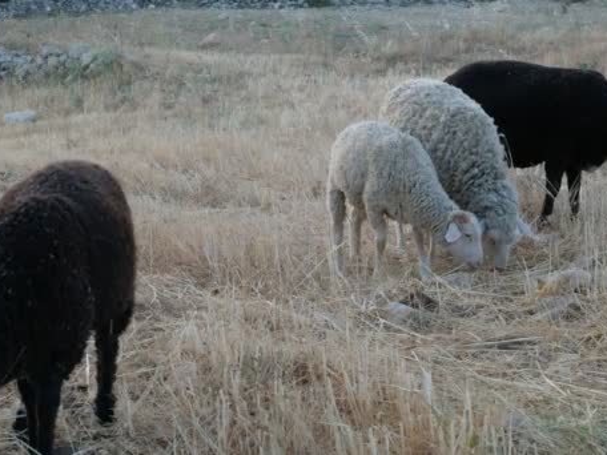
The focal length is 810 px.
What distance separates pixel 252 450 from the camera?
12.0ft

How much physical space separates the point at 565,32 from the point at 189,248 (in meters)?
18.4

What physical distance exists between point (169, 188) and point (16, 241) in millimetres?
6553

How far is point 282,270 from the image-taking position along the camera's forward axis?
6.47m

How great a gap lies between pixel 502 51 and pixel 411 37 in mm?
3582

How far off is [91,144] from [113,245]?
9678 millimetres

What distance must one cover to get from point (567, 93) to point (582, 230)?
143cm

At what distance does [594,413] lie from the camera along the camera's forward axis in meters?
3.82

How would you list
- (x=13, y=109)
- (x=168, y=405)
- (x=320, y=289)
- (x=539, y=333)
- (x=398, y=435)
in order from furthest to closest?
(x=13, y=109) → (x=320, y=289) → (x=539, y=333) → (x=168, y=405) → (x=398, y=435)

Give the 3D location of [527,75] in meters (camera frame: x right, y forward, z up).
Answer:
(2.25, 8.24, 1.53)

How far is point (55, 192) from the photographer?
12.4 feet

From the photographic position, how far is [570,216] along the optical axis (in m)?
8.06

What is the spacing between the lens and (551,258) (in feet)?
22.5

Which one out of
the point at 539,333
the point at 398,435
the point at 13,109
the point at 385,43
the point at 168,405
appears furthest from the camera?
the point at 385,43

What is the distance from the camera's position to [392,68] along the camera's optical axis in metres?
20.1

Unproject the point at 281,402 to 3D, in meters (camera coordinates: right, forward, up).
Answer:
(-0.10, 3.68, -0.79)

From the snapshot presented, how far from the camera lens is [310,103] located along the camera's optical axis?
15321 millimetres

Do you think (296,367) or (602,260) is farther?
(602,260)

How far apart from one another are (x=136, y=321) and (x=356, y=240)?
8.13 ft

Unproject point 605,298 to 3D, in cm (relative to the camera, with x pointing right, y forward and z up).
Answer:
(200, 545, -47)

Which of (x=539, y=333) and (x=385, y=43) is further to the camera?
(x=385, y=43)

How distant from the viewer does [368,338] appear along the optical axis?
14.8ft

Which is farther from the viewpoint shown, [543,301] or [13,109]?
[13,109]
